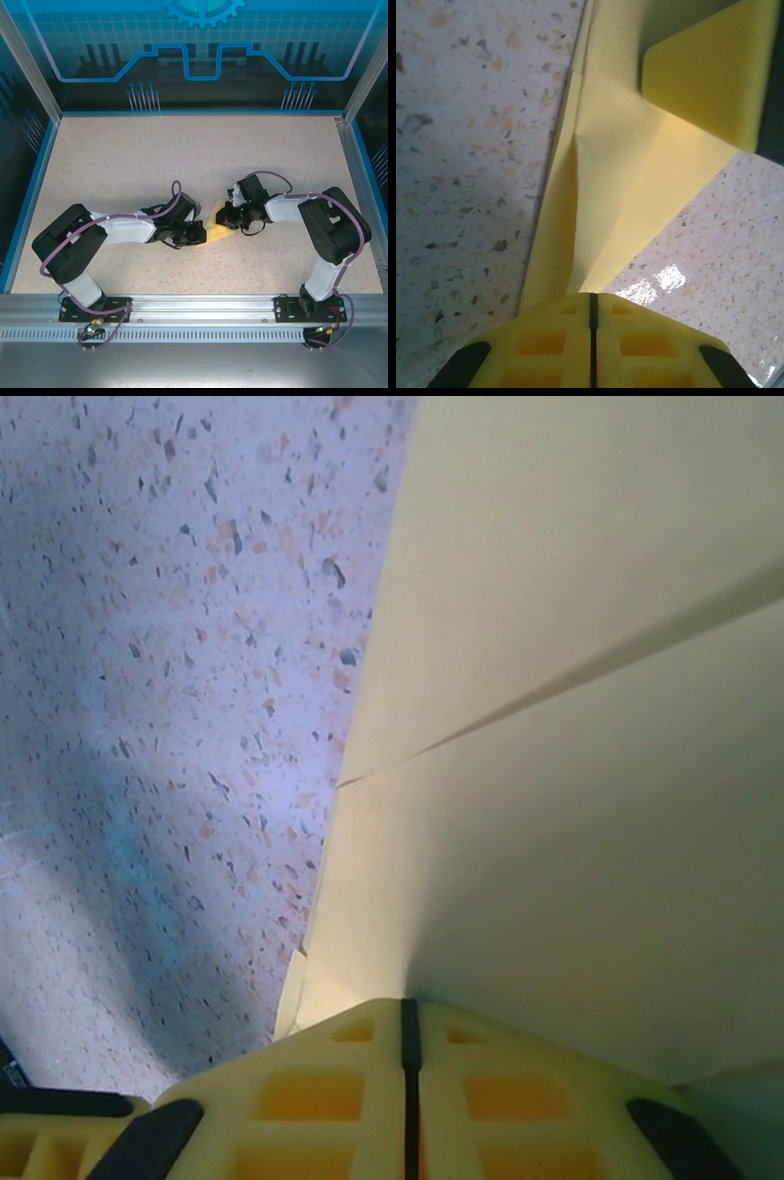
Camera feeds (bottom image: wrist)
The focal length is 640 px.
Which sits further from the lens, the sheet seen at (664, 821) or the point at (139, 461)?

the point at (139, 461)

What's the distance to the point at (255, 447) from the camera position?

approximately 8.5 cm

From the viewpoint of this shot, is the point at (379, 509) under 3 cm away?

no

